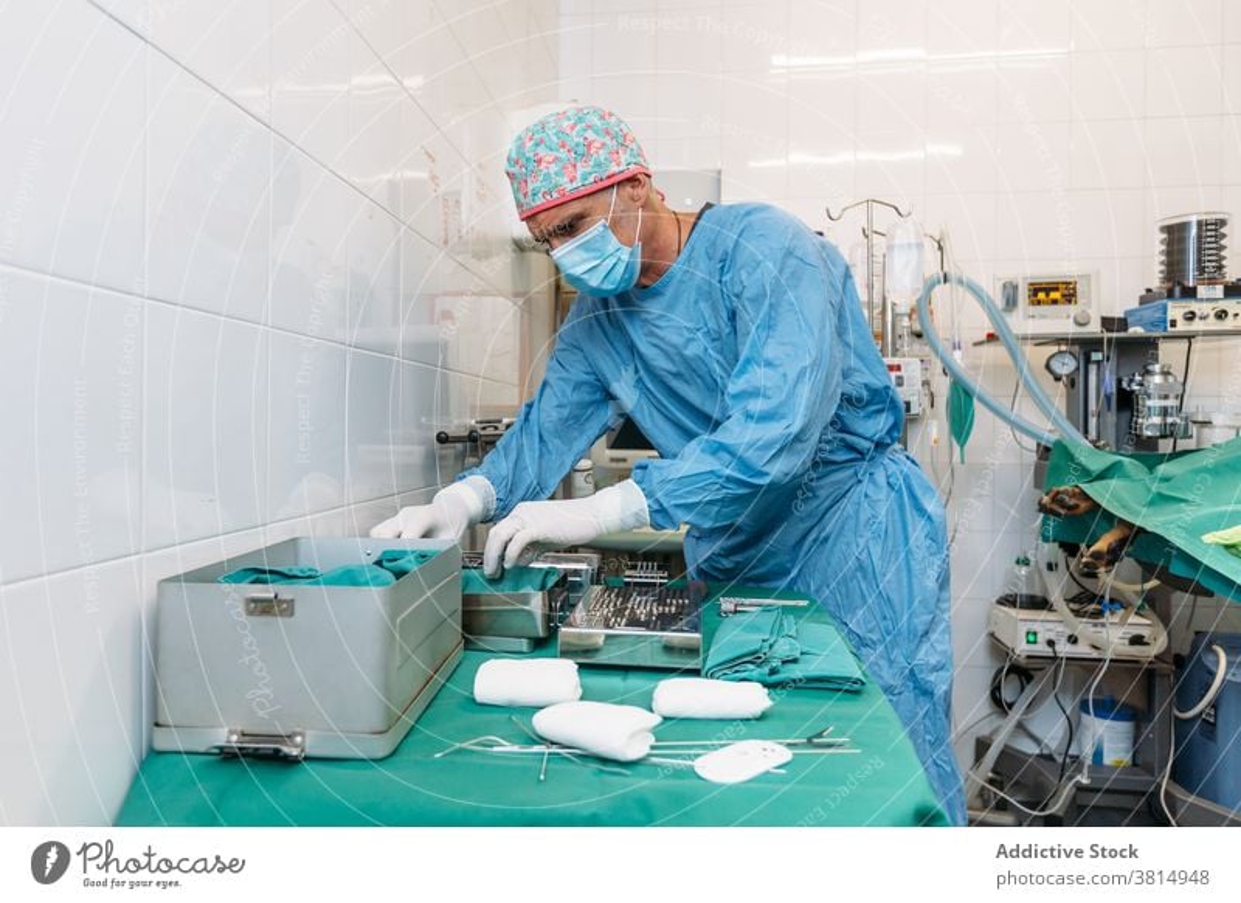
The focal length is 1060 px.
**How far is the floral surgical cap located at (571, 157) away from the surgeon located at (720, 418)?**
1.5 feet

**Work out how far the white latex glove located at (562, 525) is from the camera's viewpoint.**
4.7 feet

**Which is further off, the surgeon or the iv stand?**
The iv stand

